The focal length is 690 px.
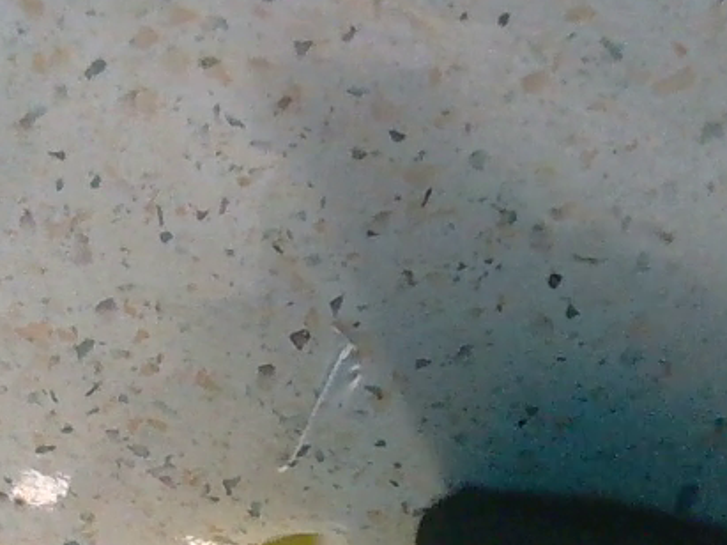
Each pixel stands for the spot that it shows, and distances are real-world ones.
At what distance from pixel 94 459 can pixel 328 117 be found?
59 millimetres

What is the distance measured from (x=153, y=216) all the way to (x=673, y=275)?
0.072 meters

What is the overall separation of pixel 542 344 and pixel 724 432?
0.032 m

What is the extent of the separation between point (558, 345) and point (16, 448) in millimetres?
80

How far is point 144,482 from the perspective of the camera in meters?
0.100

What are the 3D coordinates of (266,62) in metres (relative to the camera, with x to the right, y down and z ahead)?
(-0.012, -0.027, 0.090)

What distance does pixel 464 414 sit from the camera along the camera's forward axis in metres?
0.099

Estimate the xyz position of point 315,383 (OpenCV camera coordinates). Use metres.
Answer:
(-0.007, 0.016, 0.098)

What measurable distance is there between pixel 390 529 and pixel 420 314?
3.4cm

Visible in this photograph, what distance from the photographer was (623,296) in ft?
0.318

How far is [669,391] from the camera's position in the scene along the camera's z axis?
0.099 metres

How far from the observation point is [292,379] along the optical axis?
0.098 metres

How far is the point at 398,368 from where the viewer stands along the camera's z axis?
9.8 centimetres

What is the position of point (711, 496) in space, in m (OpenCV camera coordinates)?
(0.054, 0.035, 0.103)

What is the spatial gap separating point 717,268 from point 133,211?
81 millimetres

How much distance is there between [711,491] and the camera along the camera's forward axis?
4.03 inches

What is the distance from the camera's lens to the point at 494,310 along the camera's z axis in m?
0.097

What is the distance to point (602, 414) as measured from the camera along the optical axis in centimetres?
10.0
